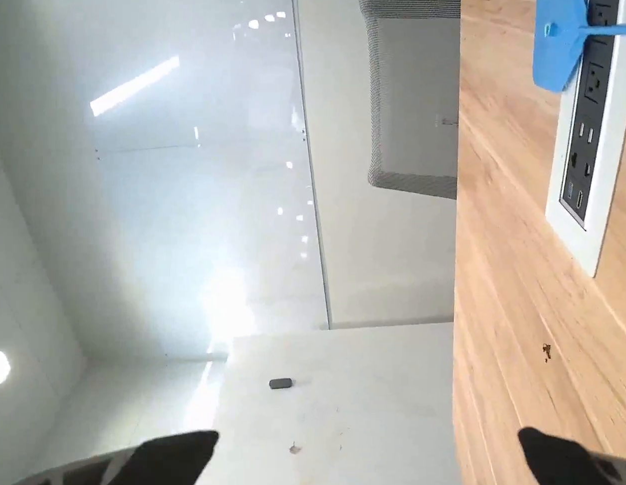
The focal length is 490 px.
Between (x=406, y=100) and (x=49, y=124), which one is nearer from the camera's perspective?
(x=406, y=100)

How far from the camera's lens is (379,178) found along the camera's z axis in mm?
1248

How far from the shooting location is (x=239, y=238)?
10.172 feet

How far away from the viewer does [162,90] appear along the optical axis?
271.6cm

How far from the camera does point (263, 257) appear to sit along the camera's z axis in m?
3.157

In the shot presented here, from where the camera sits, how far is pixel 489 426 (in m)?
0.744

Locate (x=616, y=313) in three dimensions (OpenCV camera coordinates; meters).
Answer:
(0.223, 0.048, 0.329)

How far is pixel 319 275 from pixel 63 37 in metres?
1.955

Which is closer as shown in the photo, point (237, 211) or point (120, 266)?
point (237, 211)

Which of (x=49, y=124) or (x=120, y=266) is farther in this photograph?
(x=120, y=266)

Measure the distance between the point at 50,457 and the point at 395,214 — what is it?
261.1 cm

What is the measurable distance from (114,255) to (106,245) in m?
0.081

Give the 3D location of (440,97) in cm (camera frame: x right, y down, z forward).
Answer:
(27.3, -32.4, 106.9)

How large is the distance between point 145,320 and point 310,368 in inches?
51.76

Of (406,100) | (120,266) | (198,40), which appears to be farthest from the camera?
(120,266)

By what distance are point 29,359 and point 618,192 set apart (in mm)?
3453

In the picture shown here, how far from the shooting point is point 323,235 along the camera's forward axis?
3046 millimetres

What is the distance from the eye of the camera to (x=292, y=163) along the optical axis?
9.351 ft

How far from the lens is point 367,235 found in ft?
9.909

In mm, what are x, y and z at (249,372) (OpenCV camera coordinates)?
(-399, 765, 2915)

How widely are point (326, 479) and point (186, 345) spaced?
171.7cm

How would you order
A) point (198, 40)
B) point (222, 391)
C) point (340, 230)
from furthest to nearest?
point (340, 230) → point (222, 391) → point (198, 40)

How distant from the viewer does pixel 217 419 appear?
8.526 feet
